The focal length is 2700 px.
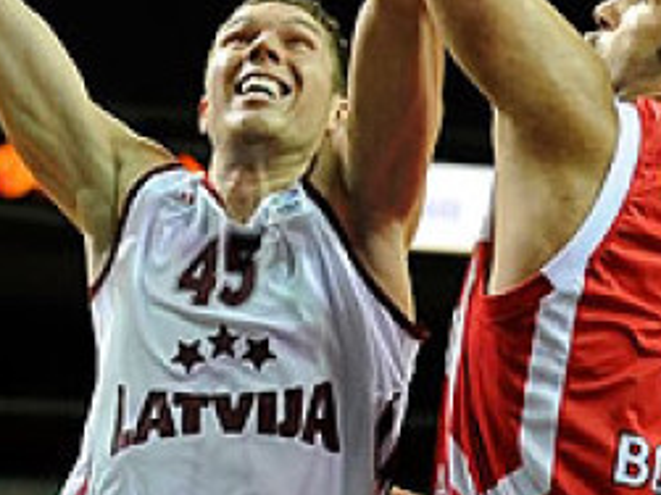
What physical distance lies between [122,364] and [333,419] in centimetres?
38

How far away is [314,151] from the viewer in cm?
489

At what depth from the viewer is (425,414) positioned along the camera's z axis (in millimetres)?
23365

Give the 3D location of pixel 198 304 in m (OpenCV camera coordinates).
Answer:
(-0.23, 0.10, 4.63)

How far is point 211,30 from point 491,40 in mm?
20824

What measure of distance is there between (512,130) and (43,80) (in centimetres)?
121

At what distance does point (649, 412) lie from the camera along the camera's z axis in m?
4.04

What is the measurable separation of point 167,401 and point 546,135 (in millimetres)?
968

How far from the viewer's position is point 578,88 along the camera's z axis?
390 centimetres

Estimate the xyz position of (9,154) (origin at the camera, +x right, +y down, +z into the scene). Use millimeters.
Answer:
(-2554, -743, 21386)

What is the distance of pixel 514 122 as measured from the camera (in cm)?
392

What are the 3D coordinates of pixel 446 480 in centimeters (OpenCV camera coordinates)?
(17, 35, 412)

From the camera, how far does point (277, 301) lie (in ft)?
15.1

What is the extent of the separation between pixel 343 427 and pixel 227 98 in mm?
656

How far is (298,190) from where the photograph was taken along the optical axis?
474 cm

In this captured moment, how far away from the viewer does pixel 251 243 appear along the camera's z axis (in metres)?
4.70

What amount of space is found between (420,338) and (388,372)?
10cm

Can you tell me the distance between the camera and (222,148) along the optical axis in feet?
15.8
